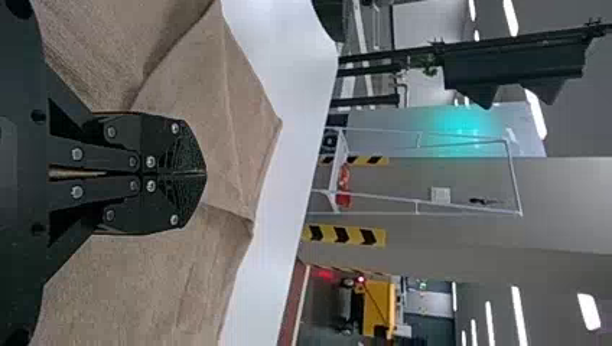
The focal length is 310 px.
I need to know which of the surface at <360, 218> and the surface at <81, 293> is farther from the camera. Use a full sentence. Checking the surface at <360, 218> against the surface at <81, 293>, the farther from the camera turns out to be the surface at <360, 218>.
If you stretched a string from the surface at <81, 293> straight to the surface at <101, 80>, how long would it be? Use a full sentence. distance from the surface at <81, 293> to the surface at <101, 80> is roughly 0.14 meters
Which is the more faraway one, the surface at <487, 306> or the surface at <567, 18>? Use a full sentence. Of the surface at <487, 306> and the surface at <567, 18>, the camera is farther from the surface at <487, 306>.
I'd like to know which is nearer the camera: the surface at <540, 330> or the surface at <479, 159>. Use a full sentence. Comparing the surface at <540, 330> and the surface at <479, 159>, the smaller distance from the camera belongs to the surface at <479, 159>.
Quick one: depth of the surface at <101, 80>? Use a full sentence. Along the camera's viewing axis, the surface at <101, 80> is 0.21 meters out.
